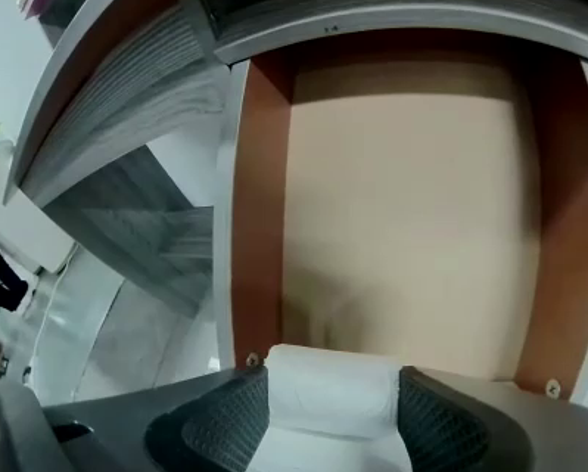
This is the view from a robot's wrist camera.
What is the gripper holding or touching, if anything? It is holding a white object that looks like a roll of paper or cloth.
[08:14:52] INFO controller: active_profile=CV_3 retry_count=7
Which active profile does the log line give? CV_3
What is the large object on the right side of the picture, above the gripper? It is an open, empty drawer with a beige bottom and reddish-brown sides.
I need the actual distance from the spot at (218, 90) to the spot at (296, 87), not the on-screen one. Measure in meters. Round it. About 0.06m.
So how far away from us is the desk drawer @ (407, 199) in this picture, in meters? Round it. About 0.12m.
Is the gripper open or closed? Partly open, around an object
